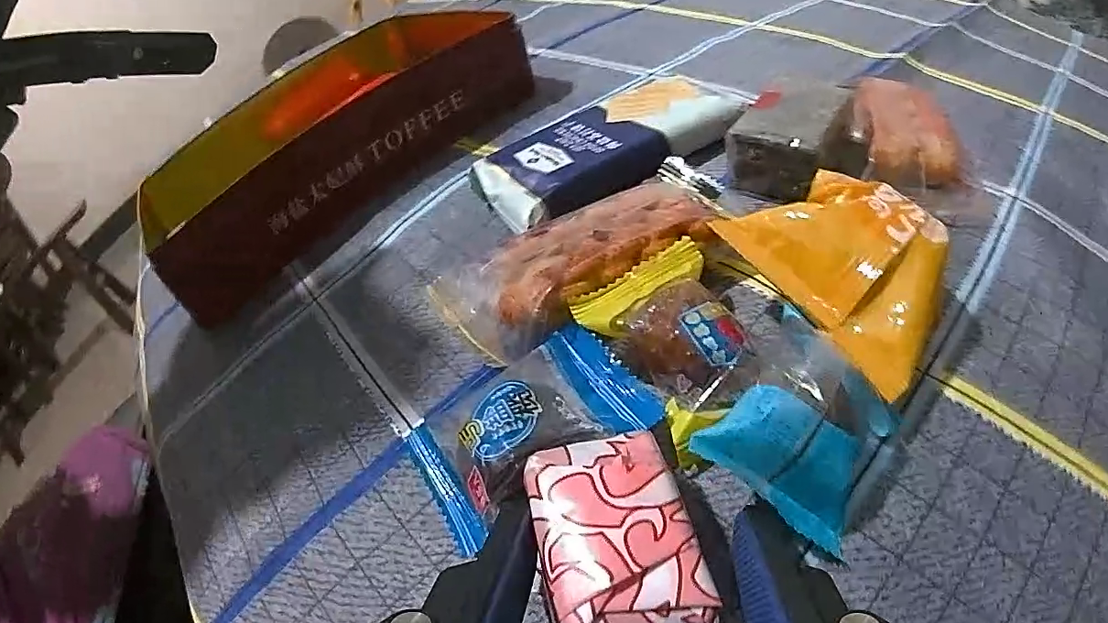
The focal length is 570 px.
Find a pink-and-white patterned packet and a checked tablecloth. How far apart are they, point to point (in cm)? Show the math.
Pink-and-white patterned packet: pixel (625, 558), depth ≈ 10.4 cm
Checked tablecloth: pixel (1088, 320), depth ≈ 14.7 cm
Gap across the image ≈ 16.8 cm
Depth gap = 14.7 - 10.4 = 4.3 cm
Total distance = sqrt(gap across the image^2 + depth gap^2) = sqrt(16.8^2 + 4.3^2) = 17.3 cm
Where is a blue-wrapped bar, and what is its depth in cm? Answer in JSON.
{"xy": [786, 448], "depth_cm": 11.7}
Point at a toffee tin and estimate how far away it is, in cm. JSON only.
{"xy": [337, 173], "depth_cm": 23.5}
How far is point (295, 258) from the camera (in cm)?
23.7
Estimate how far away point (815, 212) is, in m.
0.15
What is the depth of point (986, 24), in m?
0.33
